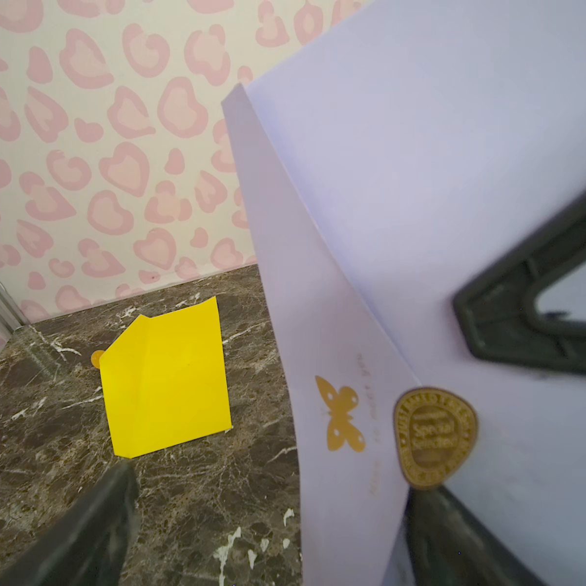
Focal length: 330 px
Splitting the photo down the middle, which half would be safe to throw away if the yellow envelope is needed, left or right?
right
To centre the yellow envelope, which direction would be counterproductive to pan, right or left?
right
